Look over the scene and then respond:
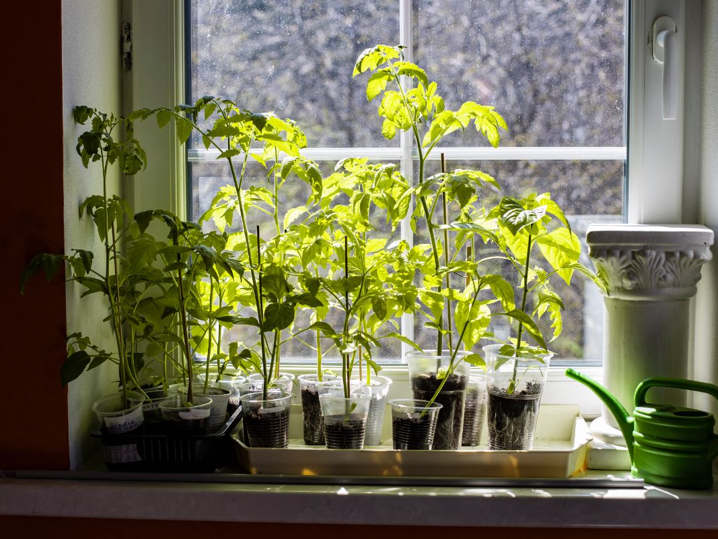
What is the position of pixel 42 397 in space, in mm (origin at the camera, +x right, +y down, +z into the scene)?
(-565, 229, 1326)

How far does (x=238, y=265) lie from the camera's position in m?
1.24

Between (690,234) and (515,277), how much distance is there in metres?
0.37

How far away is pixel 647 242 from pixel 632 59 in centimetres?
43

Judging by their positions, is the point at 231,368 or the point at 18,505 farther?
the point at 231,368

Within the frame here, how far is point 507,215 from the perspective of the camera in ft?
3.96

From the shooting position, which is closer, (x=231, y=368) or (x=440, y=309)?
(x=440, y=309)

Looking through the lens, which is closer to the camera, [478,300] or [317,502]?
[317,502]

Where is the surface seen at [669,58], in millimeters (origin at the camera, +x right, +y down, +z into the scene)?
(610, -413, 1438)

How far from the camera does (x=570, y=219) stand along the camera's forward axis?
1537 millimetres

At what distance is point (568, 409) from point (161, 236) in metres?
0.93

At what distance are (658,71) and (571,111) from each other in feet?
0.60

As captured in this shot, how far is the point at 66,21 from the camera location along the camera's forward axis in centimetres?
132

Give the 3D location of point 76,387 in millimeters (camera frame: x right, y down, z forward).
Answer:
(-518, 216, 1360)

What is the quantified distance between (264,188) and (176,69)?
373 mm

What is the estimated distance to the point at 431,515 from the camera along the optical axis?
1.22 meters

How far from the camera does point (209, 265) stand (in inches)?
46.9

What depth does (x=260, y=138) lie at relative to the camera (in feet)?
4.23

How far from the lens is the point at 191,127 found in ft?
4.29

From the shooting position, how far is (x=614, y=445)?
1.39 meters

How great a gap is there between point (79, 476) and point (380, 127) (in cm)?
90
